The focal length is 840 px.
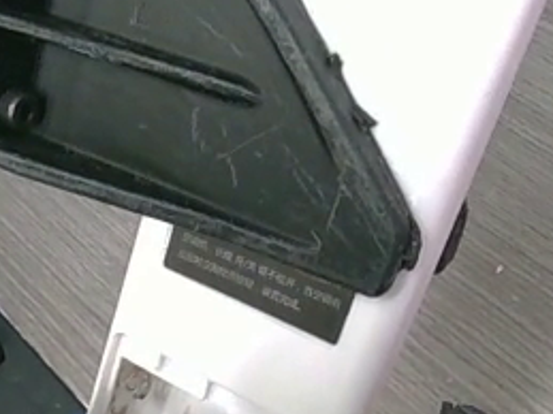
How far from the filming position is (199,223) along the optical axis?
133 millimetres

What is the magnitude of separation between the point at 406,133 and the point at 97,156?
0.051 m

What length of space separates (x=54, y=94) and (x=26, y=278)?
0.313 meters

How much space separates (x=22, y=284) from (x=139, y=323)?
304 millimetres

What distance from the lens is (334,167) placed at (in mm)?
125

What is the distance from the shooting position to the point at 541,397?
1.069 feet

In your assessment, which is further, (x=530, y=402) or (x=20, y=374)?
(x=20, y=374)

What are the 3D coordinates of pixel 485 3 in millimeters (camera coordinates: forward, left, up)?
(123, -29, 28)

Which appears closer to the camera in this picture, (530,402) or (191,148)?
(191,148)

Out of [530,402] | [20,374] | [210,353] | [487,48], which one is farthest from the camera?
[20,374]

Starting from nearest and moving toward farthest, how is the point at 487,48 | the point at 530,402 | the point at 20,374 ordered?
the point at 487,48
the point at 530,402
the point at 20,374

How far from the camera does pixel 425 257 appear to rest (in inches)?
5.09

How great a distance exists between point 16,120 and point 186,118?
0.099 ft

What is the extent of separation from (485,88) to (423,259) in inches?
1.03

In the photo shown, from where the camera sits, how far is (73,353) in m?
0.410

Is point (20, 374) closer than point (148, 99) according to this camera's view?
No

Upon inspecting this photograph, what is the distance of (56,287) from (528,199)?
0.763ft

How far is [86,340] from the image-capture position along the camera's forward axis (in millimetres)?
410

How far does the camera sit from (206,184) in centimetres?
13.3

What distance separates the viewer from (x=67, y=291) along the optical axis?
1.385 feet

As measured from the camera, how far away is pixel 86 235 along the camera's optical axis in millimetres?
427

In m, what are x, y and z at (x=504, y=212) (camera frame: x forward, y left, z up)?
(0.353, -0.093, -0.003)

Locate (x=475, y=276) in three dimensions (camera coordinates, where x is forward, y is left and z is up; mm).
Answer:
(349, -81, -29)
